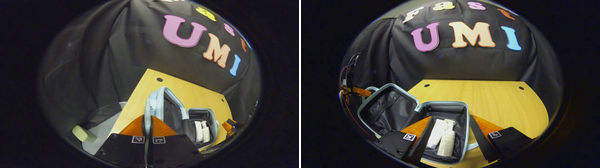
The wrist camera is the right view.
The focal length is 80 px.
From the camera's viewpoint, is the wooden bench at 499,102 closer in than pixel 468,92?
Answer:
Yes
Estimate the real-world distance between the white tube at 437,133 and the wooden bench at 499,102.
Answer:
About 400 millimetres
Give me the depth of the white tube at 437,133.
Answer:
About 243 millimetres
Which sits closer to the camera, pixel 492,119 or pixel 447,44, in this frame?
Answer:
Pixel 492,119
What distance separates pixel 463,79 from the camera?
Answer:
About 699 millimetres
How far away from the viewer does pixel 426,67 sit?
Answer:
About 686 millimetres
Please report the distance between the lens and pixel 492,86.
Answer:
About 564 millimetres
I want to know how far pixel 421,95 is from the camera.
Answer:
About 546 millimetres
